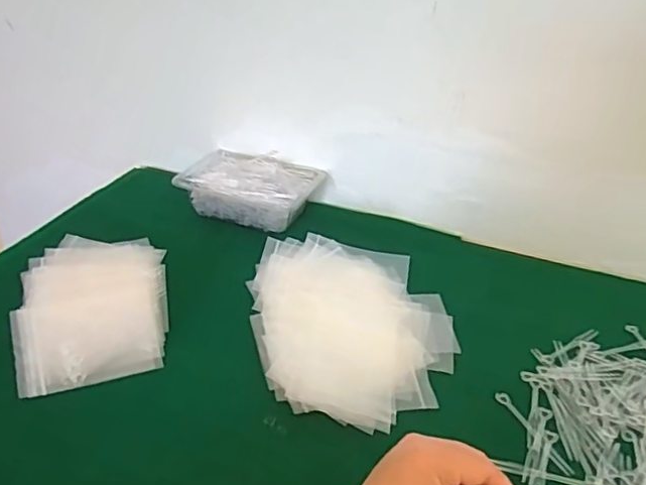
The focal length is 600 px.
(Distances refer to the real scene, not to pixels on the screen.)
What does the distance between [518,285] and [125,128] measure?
2.248ft

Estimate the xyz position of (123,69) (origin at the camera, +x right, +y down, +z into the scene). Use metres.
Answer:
(-0.326, -0.284, 0.949)

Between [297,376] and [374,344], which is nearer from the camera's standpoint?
[297,376]

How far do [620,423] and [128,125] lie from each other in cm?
83.0

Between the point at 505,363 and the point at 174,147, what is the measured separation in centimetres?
66.2

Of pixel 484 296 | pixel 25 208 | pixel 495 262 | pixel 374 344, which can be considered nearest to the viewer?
pixel 374 344

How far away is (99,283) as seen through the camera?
0.582m

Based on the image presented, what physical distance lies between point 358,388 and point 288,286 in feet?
0.459

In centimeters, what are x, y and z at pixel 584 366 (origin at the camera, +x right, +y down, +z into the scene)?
(24.3, 11.7, 58.8)

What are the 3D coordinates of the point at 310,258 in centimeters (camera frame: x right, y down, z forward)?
(-1.4, 1.8, 66.4)

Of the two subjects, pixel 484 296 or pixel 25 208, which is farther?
pixel 25 208

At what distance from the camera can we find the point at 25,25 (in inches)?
35.39

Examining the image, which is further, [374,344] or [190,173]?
[190,173]

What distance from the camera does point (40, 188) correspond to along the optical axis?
1.046 meters

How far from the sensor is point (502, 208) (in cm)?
75.0

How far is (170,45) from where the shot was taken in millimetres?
904

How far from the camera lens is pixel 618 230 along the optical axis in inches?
28.55

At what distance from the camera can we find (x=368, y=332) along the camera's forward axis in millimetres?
592

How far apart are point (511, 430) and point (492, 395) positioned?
0.124 ft

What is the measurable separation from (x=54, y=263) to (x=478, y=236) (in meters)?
0.506

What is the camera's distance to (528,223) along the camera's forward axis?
2.467 feet

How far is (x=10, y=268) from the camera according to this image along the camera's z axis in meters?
0.629

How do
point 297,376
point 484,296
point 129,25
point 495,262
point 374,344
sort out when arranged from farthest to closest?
point 129,25
point 495,262
point 484,296
point 374,344
point 297,376
